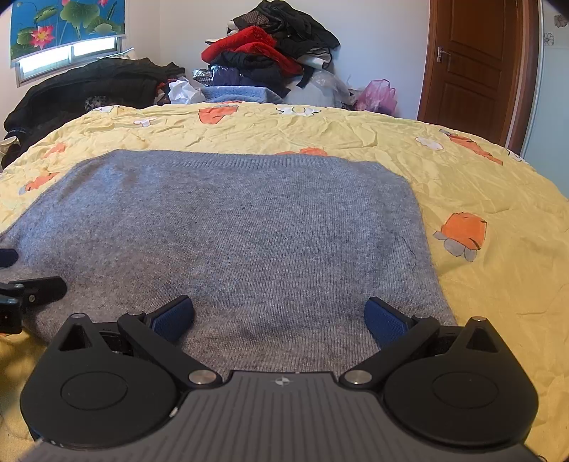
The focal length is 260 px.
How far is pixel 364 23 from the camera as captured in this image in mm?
1532

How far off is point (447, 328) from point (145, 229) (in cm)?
20.5

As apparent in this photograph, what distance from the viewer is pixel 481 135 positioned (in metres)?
1.68

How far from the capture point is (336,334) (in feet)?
0.43

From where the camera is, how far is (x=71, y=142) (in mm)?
424

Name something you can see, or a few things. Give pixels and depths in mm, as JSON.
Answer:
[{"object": "yellow bedspread", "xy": [480, 199], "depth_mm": 261}, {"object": "brown door", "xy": [477, 68], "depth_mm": 1369}]

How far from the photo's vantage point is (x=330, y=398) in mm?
50

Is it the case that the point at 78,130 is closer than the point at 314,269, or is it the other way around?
the point at 314,269

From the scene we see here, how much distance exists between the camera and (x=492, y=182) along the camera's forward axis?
12.12 inches

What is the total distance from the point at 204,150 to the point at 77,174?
185mm

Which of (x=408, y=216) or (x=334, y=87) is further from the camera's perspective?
(x=334, y=87)

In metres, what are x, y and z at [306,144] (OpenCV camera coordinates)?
(0.036, -0.138, 0.373)

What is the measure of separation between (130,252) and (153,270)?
0.099ft

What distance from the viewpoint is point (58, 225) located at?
7.53 inches

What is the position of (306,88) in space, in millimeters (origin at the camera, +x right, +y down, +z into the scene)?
(164, -1000, 1572)

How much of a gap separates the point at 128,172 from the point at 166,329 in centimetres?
23.6

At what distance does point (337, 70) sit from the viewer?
185.6 centimetres

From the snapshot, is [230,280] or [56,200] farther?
[56,200]
